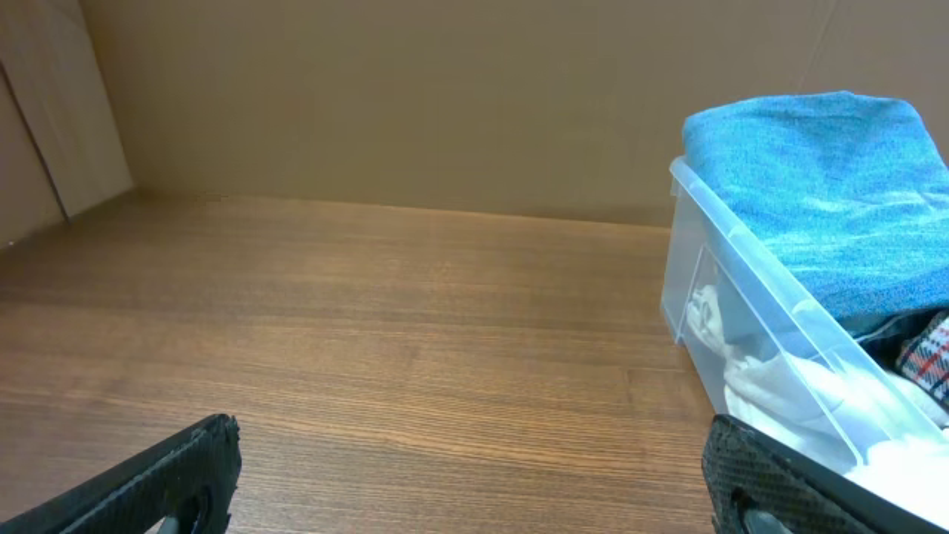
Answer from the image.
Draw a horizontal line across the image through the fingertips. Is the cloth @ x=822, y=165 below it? no
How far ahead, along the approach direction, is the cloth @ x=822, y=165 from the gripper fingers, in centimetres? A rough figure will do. 28 cm
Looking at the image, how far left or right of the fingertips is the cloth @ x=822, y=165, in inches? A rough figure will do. right 10 in
